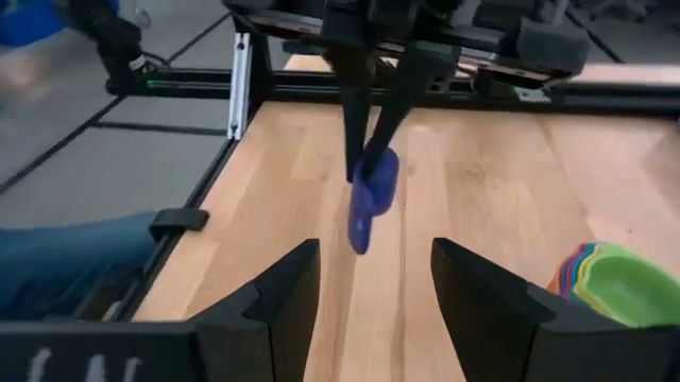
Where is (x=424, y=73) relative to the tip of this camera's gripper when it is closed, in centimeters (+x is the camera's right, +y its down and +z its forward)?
(3.0, -7.7, 5.8)

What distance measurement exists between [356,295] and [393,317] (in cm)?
3.6

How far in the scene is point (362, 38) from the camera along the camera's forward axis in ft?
0.545

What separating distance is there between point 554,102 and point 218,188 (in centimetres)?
46.3

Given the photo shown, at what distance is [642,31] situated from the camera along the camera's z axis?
2695mm

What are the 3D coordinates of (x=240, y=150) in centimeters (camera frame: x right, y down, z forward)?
(-13.3, -5.8, 45.5)

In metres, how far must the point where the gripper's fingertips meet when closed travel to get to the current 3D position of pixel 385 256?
0.222

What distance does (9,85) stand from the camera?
2.447 meters

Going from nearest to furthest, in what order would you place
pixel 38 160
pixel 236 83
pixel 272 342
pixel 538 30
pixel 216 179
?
1. pixel 272 342
2. pixel 538 30
3. pixel 216 179
4. pixel 236 83
5. pixel 38 160

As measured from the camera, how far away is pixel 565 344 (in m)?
0.051

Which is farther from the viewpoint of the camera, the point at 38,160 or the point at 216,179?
the point at 38,160

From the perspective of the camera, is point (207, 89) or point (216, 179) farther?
point (207, 89)

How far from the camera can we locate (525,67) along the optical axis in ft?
0.557

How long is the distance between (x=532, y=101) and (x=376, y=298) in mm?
373

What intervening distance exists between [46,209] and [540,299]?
1.973 metres

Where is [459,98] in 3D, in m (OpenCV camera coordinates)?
(0.172, -0.139, 0.497)

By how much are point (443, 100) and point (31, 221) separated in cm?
178.3

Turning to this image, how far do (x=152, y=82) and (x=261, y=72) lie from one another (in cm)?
20.5

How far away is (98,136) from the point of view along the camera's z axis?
75.72 inches

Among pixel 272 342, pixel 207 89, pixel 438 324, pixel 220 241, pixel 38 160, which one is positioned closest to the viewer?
pixel 272 342

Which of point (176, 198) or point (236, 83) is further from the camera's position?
point (176, 198)

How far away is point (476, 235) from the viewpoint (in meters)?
0.341

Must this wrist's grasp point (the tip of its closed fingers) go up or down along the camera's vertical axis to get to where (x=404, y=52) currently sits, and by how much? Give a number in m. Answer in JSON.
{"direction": "up", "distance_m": 0.088}

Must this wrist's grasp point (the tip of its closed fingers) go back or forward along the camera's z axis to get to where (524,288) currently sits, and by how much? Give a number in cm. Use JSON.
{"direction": "back", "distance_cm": 3.8}

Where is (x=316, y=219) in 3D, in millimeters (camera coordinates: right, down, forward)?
(-26, 27, 363)

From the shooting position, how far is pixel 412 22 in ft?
0.527

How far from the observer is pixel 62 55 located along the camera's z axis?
2.842 meters
